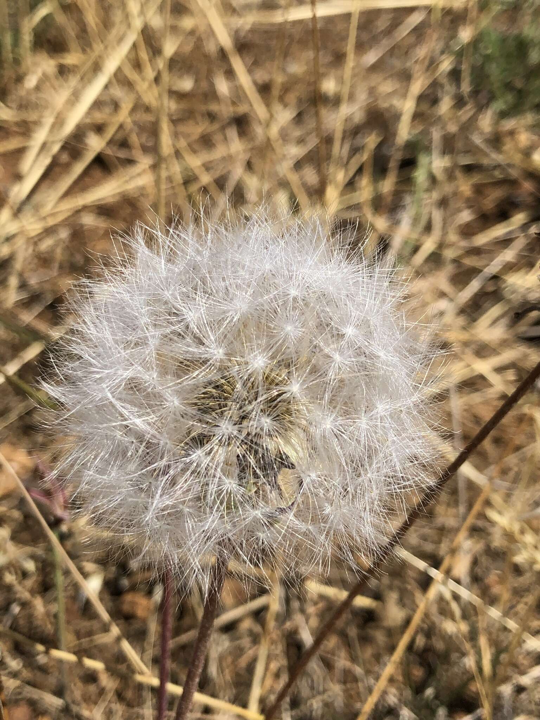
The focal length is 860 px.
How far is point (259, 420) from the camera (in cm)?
9.4
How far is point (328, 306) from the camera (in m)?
0.10
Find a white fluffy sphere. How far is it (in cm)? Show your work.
Pixel: (243, 398)
Endpoints: (56, 366), (430, 432)
Span in pixels = √((430 − 56)² + (432 − 366)²) = 380 px
True span ≈ 4.3 cm
Distance = focal length × true span / span in pixels = 860 × 4.3 / 380 = 9.7 cm
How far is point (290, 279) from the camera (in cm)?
10.0
